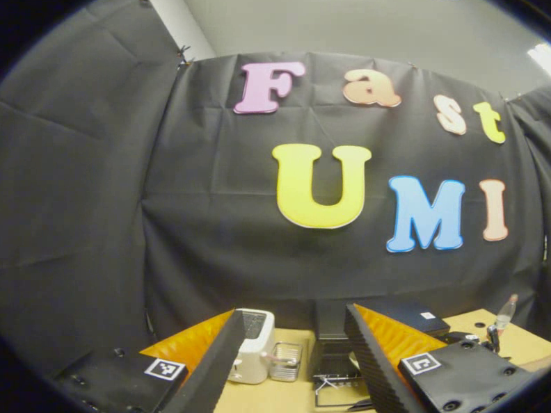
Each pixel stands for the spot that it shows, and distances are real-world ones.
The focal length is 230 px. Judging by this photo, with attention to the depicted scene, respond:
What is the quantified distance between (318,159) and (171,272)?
742 millimetres

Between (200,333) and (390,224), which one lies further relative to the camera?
(390,224)

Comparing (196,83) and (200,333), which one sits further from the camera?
(196,83)

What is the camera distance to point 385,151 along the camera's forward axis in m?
0.745

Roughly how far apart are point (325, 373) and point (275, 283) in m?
0.406

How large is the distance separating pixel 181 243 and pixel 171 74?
0.906 meters

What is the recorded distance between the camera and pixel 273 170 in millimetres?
783

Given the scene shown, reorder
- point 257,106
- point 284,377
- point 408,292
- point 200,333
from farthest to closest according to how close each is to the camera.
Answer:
point 257,106 → point 408,292 → point 284,377 → point 200,333

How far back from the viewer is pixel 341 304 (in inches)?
22.68

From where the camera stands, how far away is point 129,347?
0.521 metres

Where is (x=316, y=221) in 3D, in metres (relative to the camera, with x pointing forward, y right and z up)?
(0.748, 0.141, -0.058)

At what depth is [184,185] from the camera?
79.9 cm

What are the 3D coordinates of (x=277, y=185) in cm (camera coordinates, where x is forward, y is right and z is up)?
(77.8, 0.6, 8.2)

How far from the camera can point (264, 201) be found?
77.4 centimetres

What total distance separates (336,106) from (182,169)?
0.670 meters

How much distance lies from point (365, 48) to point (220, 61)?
161.3 cm

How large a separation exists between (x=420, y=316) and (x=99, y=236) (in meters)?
0.972

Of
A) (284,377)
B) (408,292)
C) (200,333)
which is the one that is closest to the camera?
(200,333)

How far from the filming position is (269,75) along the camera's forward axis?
82.9 centimetres

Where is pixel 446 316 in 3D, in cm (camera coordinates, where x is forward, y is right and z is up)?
(64.7, 75.5, -55.8)

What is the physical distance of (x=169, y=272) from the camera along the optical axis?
0.763 m

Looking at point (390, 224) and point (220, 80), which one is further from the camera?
point (220, 80)

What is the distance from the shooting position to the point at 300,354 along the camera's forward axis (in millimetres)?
518
